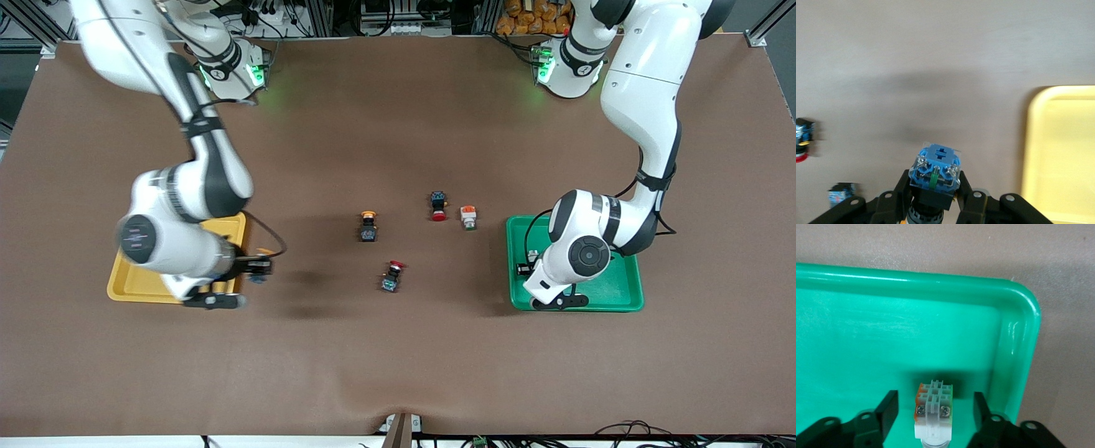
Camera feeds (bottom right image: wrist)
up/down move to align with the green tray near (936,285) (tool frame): 100 millimetres up
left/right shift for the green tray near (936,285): 4 millimetres right
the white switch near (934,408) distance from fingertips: 29 millimetres
